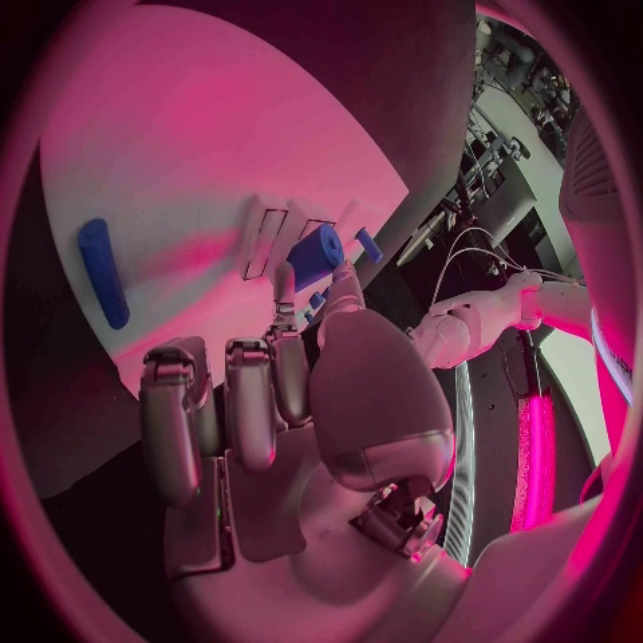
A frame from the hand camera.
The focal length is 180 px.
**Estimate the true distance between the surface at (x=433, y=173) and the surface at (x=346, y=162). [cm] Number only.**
28.9

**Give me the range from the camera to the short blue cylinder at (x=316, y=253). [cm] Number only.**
12.1

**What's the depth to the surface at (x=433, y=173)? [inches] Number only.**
10.6

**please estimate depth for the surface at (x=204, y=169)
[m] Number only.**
0.064

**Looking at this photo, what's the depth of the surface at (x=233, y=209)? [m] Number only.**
0.094

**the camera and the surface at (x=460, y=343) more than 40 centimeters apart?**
nope

